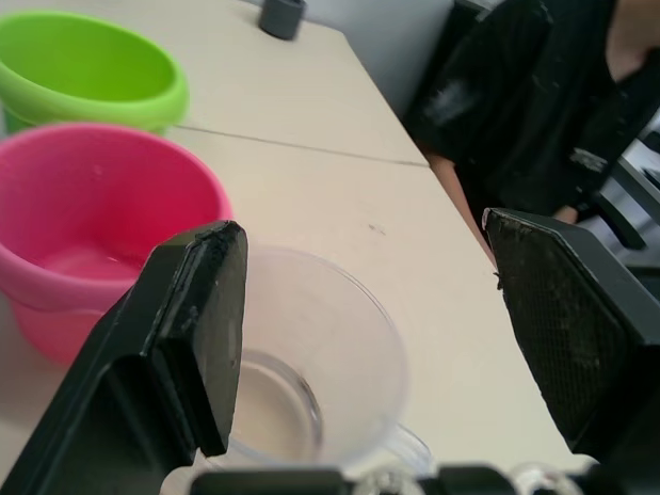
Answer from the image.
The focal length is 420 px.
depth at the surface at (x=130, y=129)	8 inches
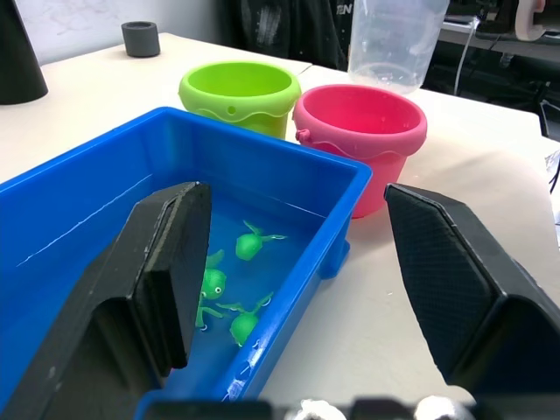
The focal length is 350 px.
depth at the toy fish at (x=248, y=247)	10 inches
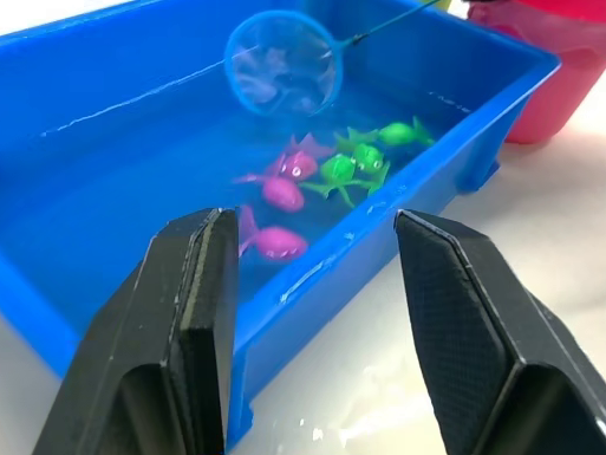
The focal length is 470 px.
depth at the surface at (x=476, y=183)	12 inches
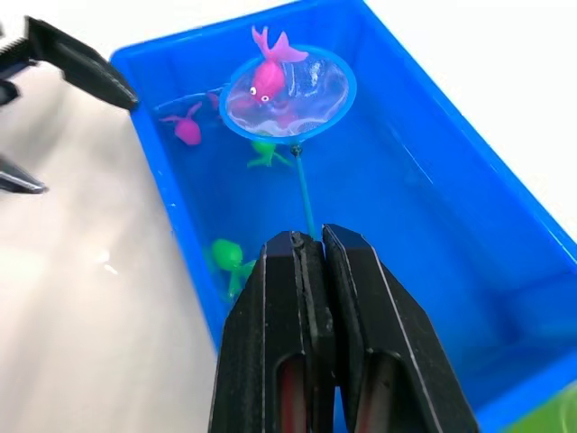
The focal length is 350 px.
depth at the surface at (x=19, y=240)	11 inches
